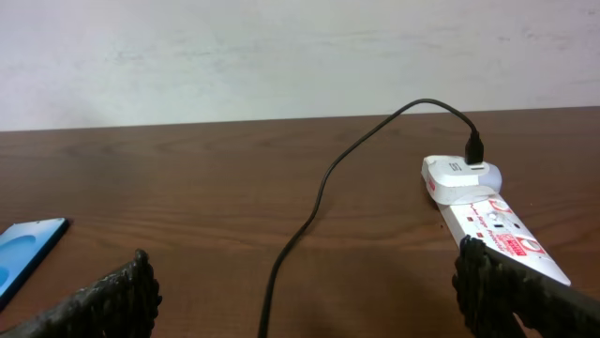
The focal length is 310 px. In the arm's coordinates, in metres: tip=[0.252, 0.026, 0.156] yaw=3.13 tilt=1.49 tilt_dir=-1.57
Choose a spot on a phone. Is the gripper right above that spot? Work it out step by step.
Phone: at (30, 238)
Going straight down, the gripper lands: below the picture
Error right in the picture ≈ -0.333 m
Error up in the picture ≈ 0.204 m
Picture right, in the arm's axes = (cos(yaw), sin(yaw)) = (cos(3.13), sin(3.13)) = (-1.000, 0.012)
Picture up, in the arm's axes = (-sin(yaw), cos(yaw)) = (-0.012, -1.000)
Move = error right × picture right + error up × picture up = -0.333 × (-1.000, 0.012) + 0.204 × (-0.012, -1.000) = (0.331, -0.208) m
Target = tip + move = (0.252, 0.026) + (0.331, -0.208) = (0.583, -0.182) m
Distance to move = √(0.331² + (-0.208)²) = 0.391 m
Lined up (within 0.02 m)? 0.391 ≥ 0.02, so no
